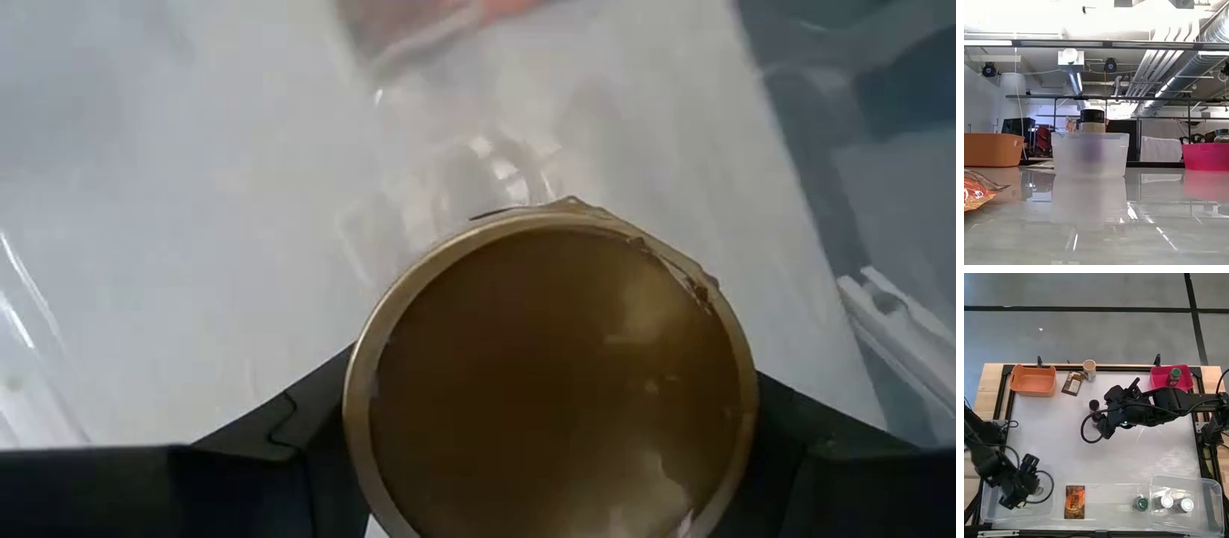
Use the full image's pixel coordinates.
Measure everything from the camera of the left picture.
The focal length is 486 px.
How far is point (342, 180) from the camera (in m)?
0.227
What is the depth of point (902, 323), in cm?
24.1
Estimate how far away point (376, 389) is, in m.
0.072
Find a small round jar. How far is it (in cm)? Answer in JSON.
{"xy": [553, 380], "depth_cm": 7.6}
